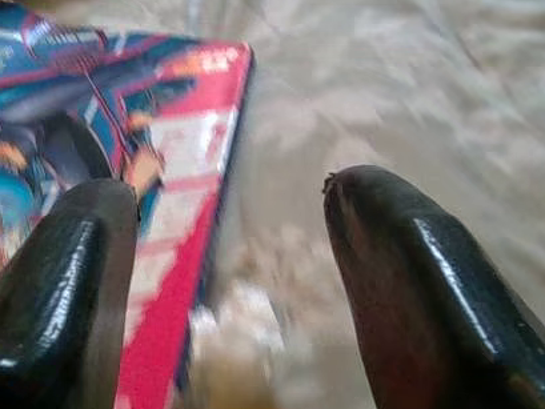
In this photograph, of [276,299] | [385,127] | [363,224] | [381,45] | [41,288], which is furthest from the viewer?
[381,45]

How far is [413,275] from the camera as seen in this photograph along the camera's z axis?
0.069 m

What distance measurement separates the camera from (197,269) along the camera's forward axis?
0.198 meters

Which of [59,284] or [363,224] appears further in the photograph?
[363,224]

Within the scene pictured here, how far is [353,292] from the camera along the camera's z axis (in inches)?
3.85

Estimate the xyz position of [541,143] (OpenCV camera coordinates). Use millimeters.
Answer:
(125, -29, 261)

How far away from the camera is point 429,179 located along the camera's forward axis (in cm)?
24.2

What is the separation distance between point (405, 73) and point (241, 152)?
0.104 m

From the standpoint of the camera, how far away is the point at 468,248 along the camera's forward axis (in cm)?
7.0

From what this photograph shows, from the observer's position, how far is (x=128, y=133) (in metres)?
0.240

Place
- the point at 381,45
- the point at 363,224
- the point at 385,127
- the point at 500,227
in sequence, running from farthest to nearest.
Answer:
1. the point at 381,45
2. the point at 385,127
3. the point at 500,227
4. the point at 363,224

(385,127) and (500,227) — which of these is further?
(385,127)

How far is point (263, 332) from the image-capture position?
18.9cm

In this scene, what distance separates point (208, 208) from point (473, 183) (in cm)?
11.8

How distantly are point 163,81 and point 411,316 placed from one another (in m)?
0.220

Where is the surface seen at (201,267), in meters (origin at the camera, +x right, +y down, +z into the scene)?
(-0.027, 0.024, 0.200)

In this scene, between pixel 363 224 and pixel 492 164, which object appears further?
pixel 492 164

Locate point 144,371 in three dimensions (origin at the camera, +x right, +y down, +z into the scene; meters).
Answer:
(-0.043, 0.055, 0.173)

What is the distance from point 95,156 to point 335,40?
0.499 feet

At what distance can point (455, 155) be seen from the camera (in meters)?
0.254

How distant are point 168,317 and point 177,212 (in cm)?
4.7

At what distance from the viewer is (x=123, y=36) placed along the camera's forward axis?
0.928 ft
